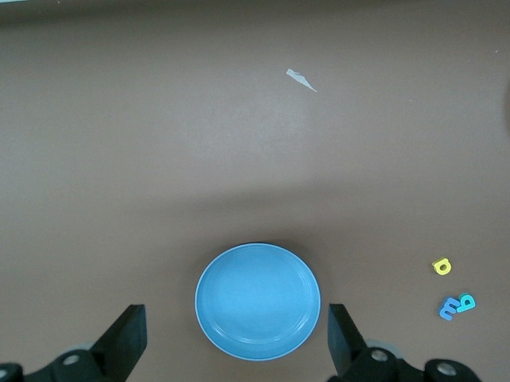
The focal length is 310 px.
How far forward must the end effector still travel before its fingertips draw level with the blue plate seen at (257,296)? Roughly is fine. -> 33 cm
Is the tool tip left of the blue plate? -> yes
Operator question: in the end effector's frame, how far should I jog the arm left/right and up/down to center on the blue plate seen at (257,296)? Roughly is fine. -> 1 cm right, 14 cm down
